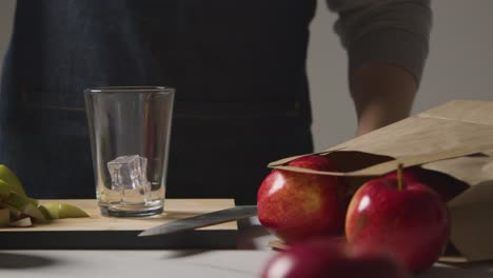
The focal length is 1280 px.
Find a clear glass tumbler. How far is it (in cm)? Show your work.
Pixel: (130, 147)
Edge pixels: (129, 87), (131, 216)
Size in the image = sqrt((131 - 129)^2 + (216 - 87)^2) = 129 px
Real size ≈ 12.0 cm
Distance = focal length * real size / size in the image = 1280 * 12.0 / 129 = 119.1 cm
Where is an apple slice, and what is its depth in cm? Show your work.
Pixel: (63, 211)
Edge pixels: (40, 205), (87, 215)
Size in the image = sqrt((87 - 40)^2 + (215 - 205)^2) = 48 px
Real size ≈ 4.4 cm
Distance = focal length * real size / size in the image = 1280 * 4.4 / 48 = 117.3 cm
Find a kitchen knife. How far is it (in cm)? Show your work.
Pixel: (202, 220)
Edge pixels: (139, 234), (256, 209)
Size in the image = sqrt((256 - 139)^2 + (234 - 209)^2) = 120 px
Real size ≈ 10.7 cm
Distance = focal length * real size / size in the image = 1280 * 10.7 / 120 = 114.1 cm
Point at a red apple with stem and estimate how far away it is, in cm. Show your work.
Pixel: (399, 220)
Edge pixels: (352, 199), (447, 241)
Size in the image = sqrt((447 - 352)^2 + (241 - 199)^2) = 104 px
Real size ≈ 7.9 cm
Distance = focal length * real size / size in the image = 1280 * 7.9 / 104 = 97.2 cm
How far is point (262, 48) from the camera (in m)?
1.549
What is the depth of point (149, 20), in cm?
151.4
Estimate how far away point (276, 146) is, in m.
1.562
